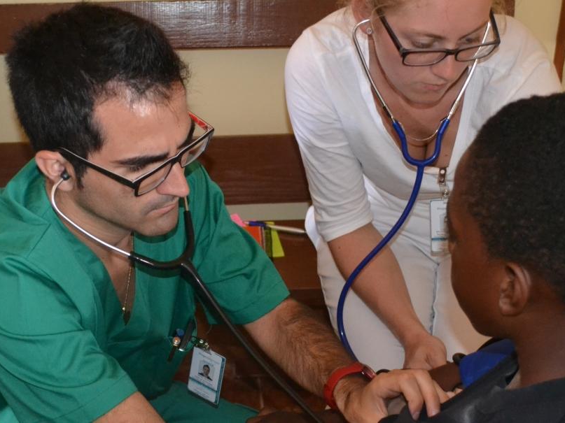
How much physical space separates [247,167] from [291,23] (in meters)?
0.45

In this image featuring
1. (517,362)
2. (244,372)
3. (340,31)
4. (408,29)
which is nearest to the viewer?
(517,362)

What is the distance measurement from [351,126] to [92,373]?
2.65ft

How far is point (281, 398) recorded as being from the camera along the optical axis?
8.01ft

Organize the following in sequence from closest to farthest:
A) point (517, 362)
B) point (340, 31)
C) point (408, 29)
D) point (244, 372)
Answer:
point (517, 362)
point (408, 29)
point (340, 31)
point (244, 372)

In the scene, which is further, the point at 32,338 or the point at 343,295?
the point at 343,295

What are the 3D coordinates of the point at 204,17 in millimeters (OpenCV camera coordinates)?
(-216, -542, 2292)

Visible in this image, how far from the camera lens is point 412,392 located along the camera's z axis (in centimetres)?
115

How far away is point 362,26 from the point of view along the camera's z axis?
1.70m

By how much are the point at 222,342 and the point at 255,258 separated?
967 millimetres

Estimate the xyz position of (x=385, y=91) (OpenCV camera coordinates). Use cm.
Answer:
(22, -26, 177)

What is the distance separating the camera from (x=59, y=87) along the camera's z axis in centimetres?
126

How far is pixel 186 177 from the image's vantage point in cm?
155

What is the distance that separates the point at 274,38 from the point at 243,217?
1.94ft

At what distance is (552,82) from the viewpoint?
1.70m

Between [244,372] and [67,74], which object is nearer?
[67,74]

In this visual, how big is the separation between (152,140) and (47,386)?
16.0 inches

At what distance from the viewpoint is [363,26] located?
5.58 ft

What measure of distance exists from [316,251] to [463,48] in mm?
849

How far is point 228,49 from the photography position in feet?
7.96

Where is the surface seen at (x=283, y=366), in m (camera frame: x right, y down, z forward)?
(0.00, 0.29, 1.56)

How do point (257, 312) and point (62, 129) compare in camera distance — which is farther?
point (257, 312)

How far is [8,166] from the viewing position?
2435 mm
